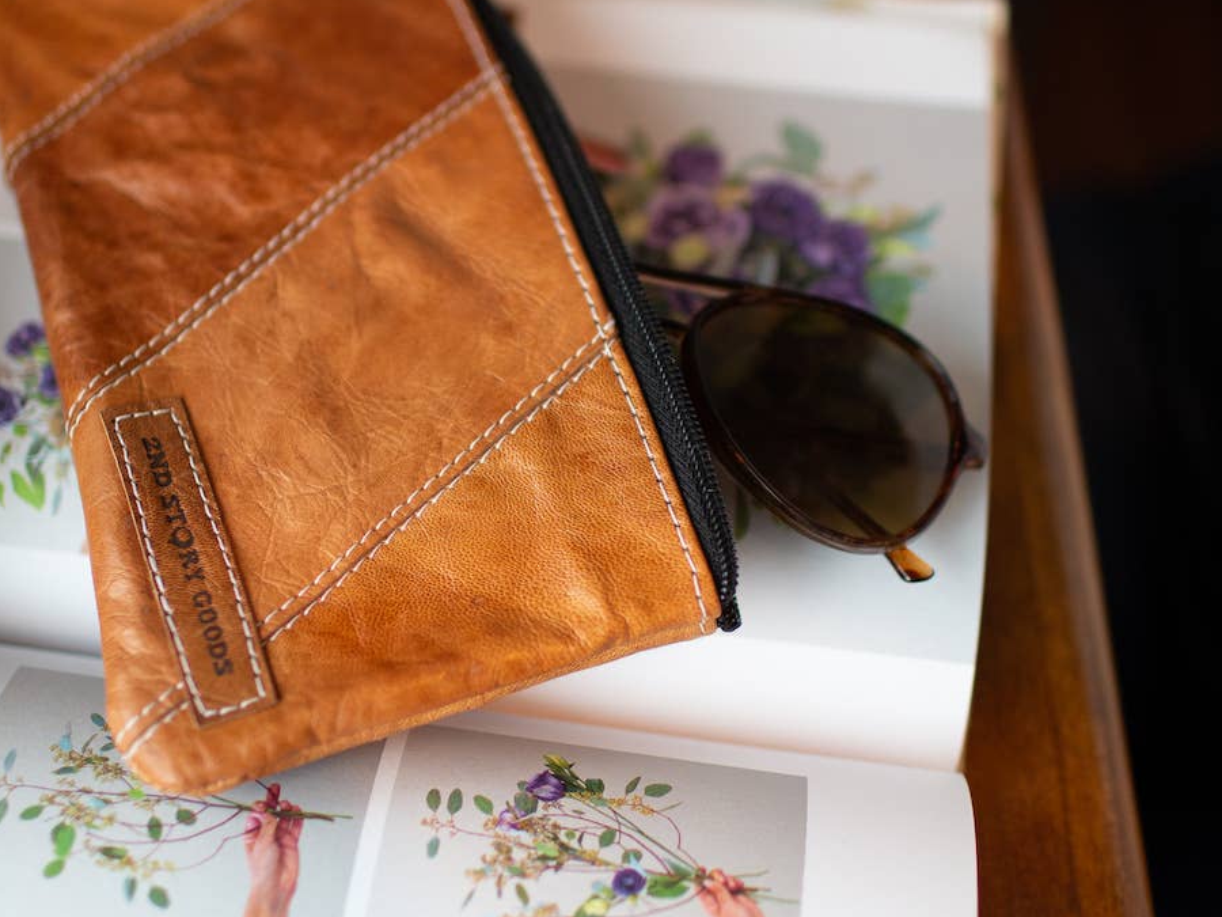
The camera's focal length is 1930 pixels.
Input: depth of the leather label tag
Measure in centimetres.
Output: 43.9 centimeters.
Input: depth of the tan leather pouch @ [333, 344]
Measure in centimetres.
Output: 46.3 centimeters.
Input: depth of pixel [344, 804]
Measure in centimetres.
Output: 45.5 centimeters.
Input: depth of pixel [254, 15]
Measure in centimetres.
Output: 51.7 centimeters.
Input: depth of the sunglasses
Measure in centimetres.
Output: 50.0 centimeters.
